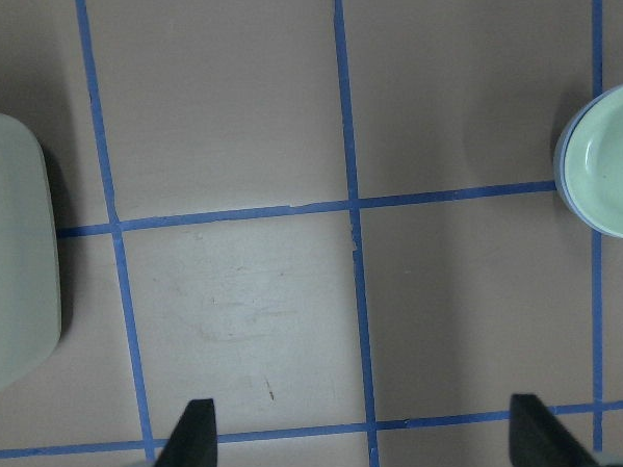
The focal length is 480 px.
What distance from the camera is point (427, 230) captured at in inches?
18.88

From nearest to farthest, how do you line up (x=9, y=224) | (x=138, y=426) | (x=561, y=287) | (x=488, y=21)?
(x=9, y=224), (x=488, y=21), (x=561, y=287), (x=138, y=426)

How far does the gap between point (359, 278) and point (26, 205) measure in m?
0.314

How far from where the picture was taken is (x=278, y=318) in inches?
19.57

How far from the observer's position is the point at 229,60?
46.1 centimetres

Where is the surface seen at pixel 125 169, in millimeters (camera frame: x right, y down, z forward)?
(-183, -64, 479)

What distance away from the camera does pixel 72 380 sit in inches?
20.25

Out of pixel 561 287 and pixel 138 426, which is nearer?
pixel 561 287

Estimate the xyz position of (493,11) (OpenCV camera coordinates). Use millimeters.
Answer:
(170, -207, 447)

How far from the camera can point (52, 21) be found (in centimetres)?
46.1

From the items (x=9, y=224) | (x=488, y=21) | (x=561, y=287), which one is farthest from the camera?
(x=561, y=287)

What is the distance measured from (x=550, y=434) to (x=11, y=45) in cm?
54.1

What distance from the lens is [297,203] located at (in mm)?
479

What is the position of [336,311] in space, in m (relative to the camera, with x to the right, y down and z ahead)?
(0.026, 0.080, 0.494)

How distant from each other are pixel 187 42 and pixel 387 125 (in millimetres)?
206

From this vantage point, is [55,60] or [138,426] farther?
[138,426]

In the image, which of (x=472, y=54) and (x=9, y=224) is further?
(x=472, y=54)

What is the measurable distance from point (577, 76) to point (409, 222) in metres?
0.211

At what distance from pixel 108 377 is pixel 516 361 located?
0.427 m

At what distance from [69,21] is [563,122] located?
1.581 ft

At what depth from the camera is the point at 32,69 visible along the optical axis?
0.468 metres

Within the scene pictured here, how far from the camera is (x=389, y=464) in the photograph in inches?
20.40

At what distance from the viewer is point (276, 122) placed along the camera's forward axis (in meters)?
0.468
